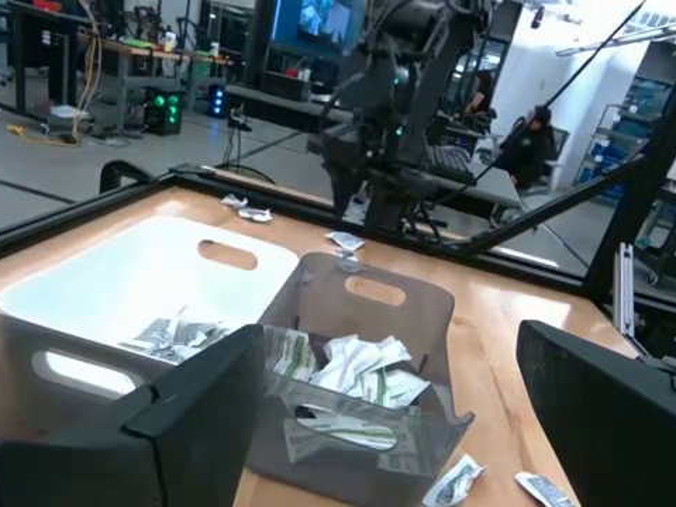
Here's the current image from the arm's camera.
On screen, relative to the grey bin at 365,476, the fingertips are higher.
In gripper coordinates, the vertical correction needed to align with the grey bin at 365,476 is 6 inches down.
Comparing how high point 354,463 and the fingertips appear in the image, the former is lower.
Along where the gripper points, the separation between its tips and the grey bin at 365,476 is 5 inches.
